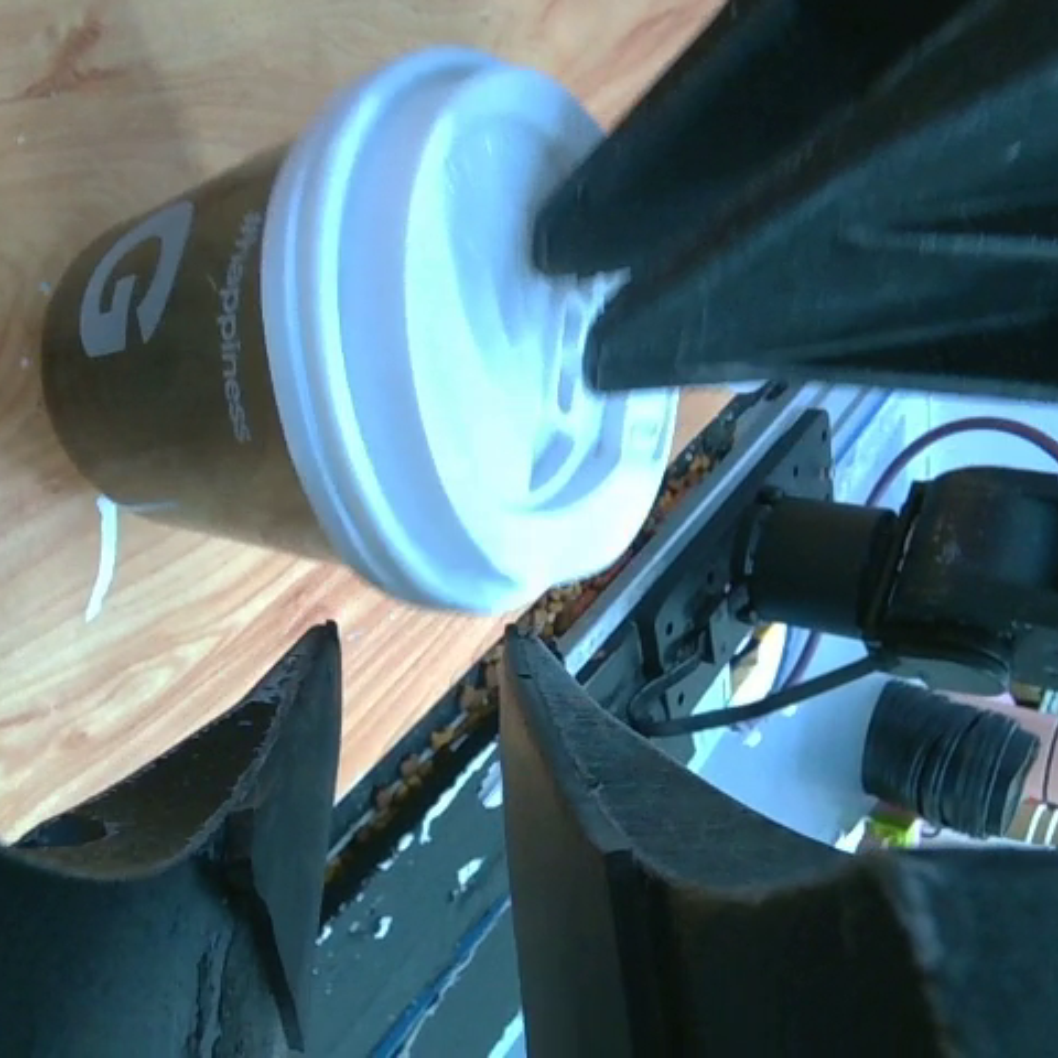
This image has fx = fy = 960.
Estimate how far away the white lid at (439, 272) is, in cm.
13.3
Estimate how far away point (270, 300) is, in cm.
12.2
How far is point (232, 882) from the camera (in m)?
0.063
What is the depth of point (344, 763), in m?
0.283
